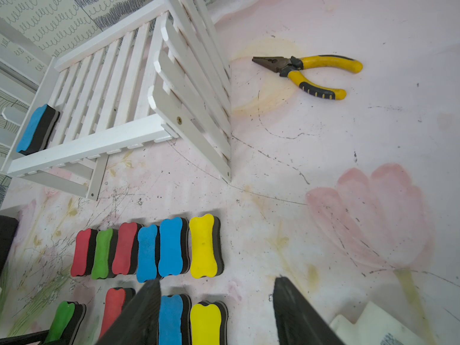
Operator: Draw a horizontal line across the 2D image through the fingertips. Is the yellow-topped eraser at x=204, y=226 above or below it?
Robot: In the 2D image, the yellow-topped eraser at x=204, y=226 is above the fingertips.
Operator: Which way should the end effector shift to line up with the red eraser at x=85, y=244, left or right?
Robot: Left!
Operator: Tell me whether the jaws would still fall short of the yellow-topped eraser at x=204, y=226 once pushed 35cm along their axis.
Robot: no
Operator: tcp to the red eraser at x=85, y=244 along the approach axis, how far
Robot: Looks like 19cm.
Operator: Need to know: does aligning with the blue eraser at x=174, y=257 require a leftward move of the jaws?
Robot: yes
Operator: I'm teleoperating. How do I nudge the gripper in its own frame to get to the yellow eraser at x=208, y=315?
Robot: Using the gripper's own axes, the move from the fingertips to the yellow eraser at x=208, y=315 is 1cm to the left, 14cm down and 7cm forward.
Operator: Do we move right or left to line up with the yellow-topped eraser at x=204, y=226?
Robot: Pretty sure it's left.
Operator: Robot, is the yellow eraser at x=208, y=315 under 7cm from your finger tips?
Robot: no
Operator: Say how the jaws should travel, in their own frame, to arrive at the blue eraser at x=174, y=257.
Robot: Measured from the fingertips in the tool frame, the blue eraser at x=174, y=257 lies 5cm to the left, 12cm down and 13cm forward.
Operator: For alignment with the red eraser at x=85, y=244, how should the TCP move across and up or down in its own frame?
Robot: The sideways and vertical offset from the gripper's axis to the red eraser at x=85, y=244 is 22cm to the left and 17cm down.
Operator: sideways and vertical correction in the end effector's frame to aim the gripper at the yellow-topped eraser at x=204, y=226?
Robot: Move the gripper 1cm to the left and 8cm down.
